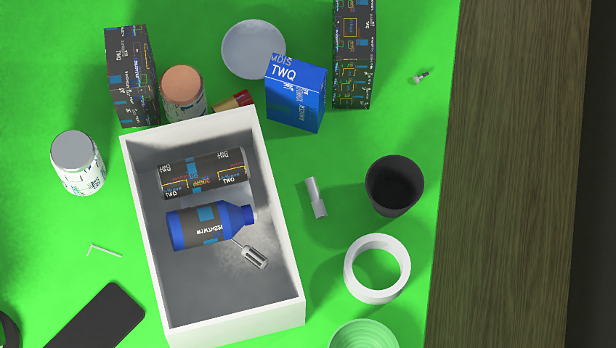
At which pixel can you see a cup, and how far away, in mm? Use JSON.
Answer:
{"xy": [394, 185], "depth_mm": 2266}

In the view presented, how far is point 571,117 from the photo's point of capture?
3.010 m

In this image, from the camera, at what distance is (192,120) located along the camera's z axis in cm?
211.8

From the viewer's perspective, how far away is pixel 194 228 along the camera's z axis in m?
2.110

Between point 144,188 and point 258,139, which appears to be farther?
point 144,188

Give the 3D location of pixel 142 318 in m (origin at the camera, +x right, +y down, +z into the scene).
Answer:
(-0.247, 0.216, 2.198)

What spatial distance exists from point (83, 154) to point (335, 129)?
0.402m

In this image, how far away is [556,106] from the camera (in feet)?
9.894

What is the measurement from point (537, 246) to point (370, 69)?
916 millimetres

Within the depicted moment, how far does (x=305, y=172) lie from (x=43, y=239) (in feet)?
1.353

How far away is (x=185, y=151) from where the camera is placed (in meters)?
2.224

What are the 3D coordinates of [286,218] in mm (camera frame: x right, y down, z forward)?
(-33, 68, 2252)

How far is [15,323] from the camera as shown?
2190 millimetres

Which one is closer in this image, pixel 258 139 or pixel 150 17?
pixel 258 139

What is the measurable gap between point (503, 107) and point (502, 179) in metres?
0.154

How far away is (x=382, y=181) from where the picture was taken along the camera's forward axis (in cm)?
226.3

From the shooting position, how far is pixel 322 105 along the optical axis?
2237 millimetres

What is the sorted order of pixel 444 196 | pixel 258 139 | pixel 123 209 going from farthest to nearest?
pixel 444 196 → pixel 123 209 → pixel 258 139
